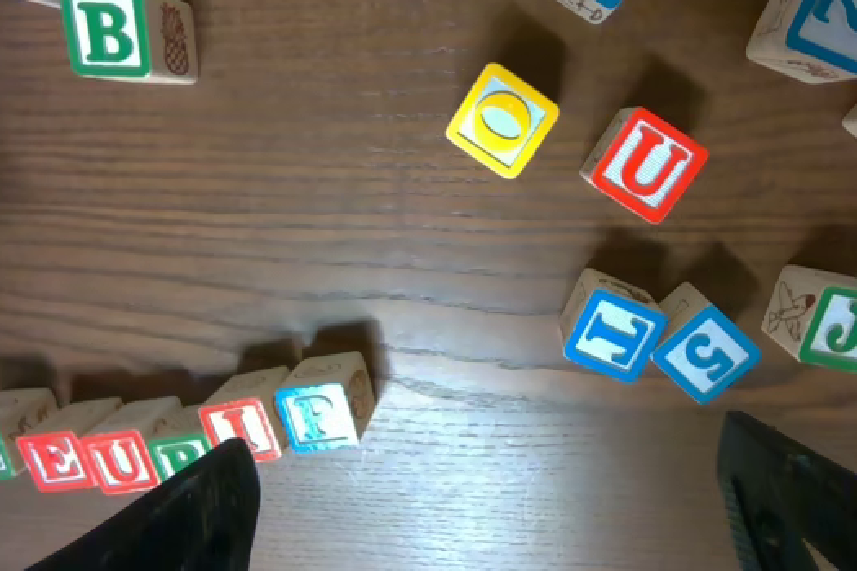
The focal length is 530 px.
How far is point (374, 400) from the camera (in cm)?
24.7
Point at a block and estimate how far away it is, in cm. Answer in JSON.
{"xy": [505, 116], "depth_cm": 18.0}
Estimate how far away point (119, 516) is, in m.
0.068
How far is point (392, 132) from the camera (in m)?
0.214
